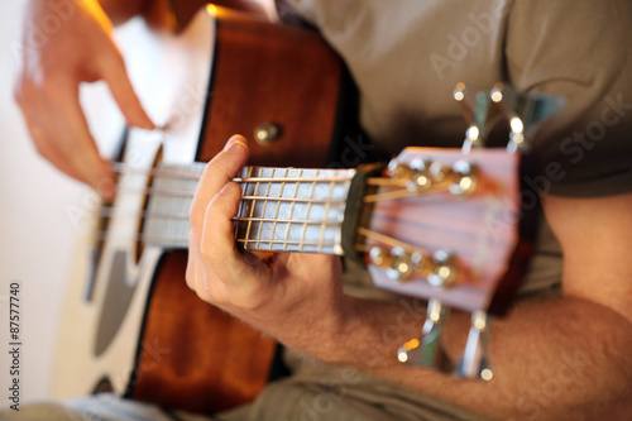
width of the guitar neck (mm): 52
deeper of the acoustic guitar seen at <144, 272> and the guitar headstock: acoustic guitar
